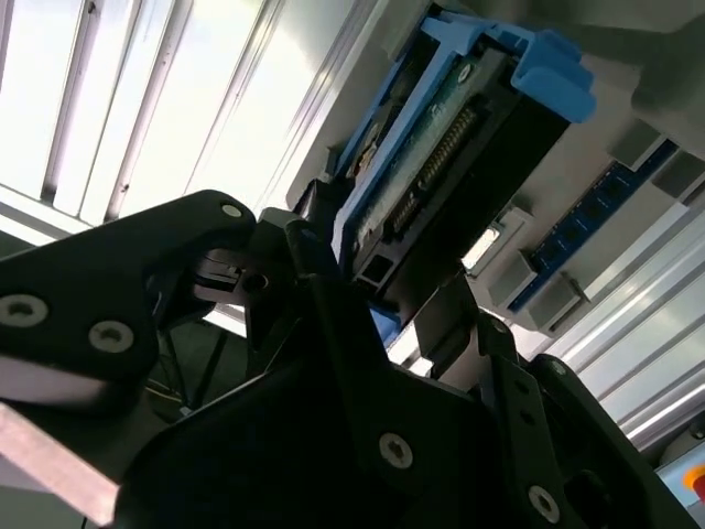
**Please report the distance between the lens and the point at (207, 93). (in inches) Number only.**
9.6

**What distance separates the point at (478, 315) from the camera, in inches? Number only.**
4.8

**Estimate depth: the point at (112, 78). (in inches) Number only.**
9.5

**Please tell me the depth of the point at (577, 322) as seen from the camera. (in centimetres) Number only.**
32.4

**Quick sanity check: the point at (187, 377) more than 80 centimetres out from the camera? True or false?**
true

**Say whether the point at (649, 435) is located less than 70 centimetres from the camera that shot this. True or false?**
true

